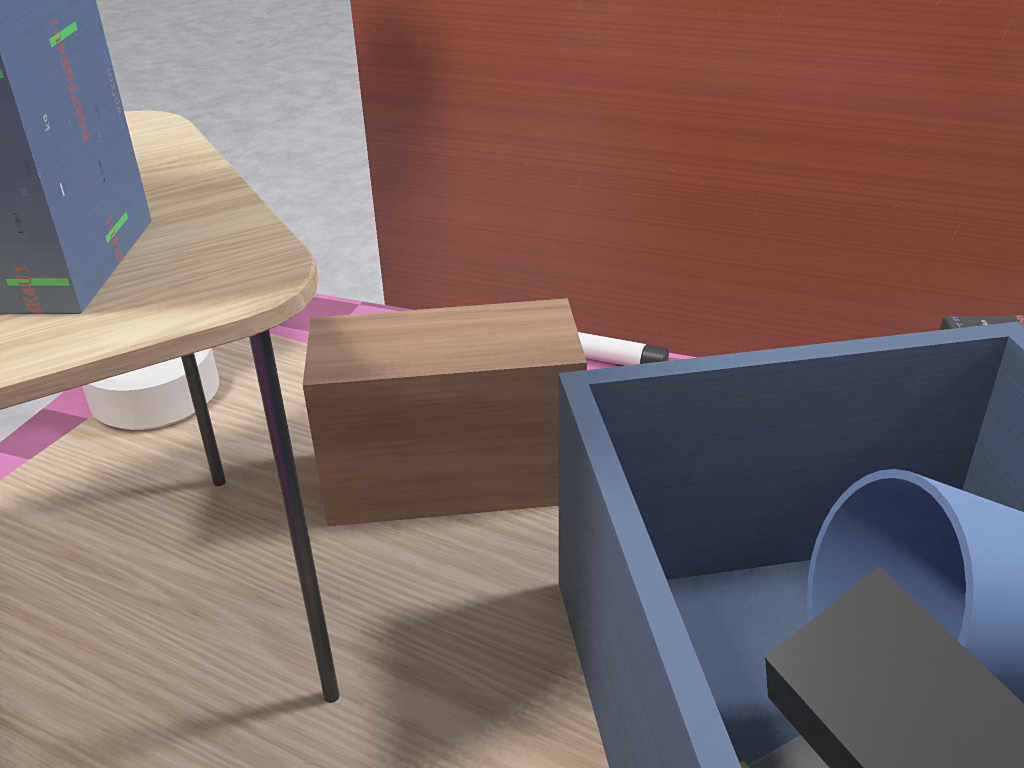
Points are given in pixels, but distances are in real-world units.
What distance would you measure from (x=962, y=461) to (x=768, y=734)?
0.16 metres

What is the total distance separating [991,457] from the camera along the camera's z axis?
0.44 meters

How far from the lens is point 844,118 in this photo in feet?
2.58

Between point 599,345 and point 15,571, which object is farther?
point 599,345

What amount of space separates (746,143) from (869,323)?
19.6 centimetres

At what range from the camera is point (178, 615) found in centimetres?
46.0

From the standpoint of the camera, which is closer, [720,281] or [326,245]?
[720,281]

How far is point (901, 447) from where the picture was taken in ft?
1.45

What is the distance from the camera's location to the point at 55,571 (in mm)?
485

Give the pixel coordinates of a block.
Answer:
[438, 409]

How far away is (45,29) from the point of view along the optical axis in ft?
0.89

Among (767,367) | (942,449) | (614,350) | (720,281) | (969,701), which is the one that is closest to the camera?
(969,701)

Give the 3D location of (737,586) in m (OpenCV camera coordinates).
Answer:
(0.105, 0.094, 0.462)

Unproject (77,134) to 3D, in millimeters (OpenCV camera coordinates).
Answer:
(-126, -72, 289)

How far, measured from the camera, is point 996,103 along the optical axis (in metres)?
0.74

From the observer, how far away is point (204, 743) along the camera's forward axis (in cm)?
40.3

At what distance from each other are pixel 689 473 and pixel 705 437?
20 mm

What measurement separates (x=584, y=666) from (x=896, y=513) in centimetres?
14.4
